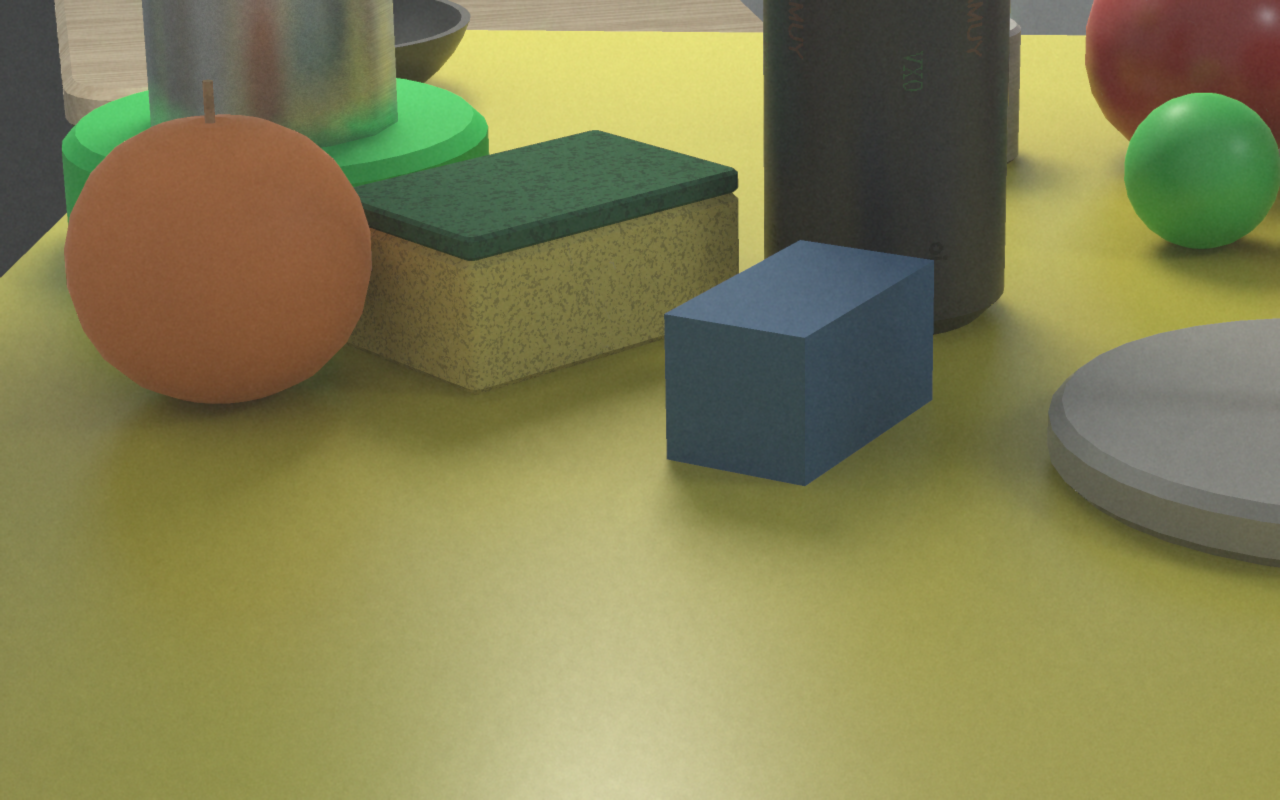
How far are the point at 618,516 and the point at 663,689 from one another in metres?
0.091

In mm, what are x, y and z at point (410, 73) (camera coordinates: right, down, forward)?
(-74, -106, 1018)

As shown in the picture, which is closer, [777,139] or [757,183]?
[777,139]

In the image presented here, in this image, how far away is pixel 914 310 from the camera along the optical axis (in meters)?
0.743

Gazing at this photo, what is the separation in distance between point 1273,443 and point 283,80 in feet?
0.982

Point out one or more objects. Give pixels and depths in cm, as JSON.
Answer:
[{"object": "ball", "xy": [1202, 170], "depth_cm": 84.7}]

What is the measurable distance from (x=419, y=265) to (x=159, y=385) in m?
0.071

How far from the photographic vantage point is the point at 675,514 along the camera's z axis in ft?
2.273

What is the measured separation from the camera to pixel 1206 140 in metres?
0.848

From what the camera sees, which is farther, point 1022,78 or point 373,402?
point 1022,78

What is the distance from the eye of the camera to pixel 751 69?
107.8 cm

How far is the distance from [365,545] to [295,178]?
10.6cm

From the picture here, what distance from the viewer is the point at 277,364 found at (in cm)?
74.4

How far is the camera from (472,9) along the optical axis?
2019 mm

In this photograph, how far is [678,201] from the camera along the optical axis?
79.5 centimetres

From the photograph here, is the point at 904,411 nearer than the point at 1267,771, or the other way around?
the point at 1267,771

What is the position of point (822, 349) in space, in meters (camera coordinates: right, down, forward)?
(0.041, -0.011, 0.704)

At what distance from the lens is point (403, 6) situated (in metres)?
1.078
